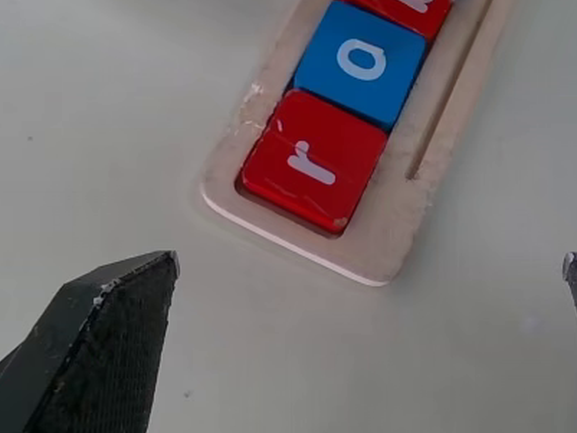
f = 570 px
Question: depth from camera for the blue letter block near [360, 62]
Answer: About 15.9 centimeters from the camera.

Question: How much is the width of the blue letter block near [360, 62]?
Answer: About 3.1 centimeters across.

